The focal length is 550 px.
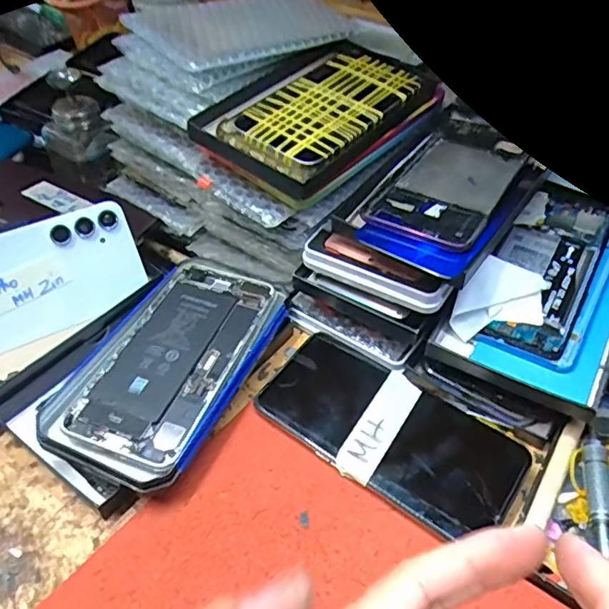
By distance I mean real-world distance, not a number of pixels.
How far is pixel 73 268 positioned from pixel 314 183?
0.179 metres

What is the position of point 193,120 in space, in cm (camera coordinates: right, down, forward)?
(-7.2, -11.9, 35.6)

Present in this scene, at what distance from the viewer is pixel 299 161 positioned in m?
0.343

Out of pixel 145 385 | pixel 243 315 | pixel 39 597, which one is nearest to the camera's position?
pixel 39 597

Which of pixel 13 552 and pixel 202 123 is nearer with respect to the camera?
pixel 13 552

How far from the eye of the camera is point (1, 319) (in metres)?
0.369

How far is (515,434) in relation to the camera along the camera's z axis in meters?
0.351

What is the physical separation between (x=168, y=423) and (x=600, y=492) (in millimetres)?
246

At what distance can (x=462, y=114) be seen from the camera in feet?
1.423

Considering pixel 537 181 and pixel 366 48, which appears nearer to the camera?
pixel 537 181

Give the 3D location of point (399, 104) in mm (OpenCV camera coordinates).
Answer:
(67, -141, 387)

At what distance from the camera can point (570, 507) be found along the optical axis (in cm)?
31.2

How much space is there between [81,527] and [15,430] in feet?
0.279

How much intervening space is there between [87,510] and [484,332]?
26.2 centimetres

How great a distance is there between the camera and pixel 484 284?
35.0 centimetres

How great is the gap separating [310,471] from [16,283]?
0.747 ft

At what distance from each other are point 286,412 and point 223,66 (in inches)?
9.03

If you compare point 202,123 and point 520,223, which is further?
point 520,223

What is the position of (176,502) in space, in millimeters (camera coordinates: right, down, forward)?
(-73, 113, 314)

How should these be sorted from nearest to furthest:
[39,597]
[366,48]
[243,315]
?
[39,597] < [243,315] < [366,48]

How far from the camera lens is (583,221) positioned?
0.408 meters

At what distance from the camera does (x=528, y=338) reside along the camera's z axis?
34.6cm

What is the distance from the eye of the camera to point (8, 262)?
1.172 ft
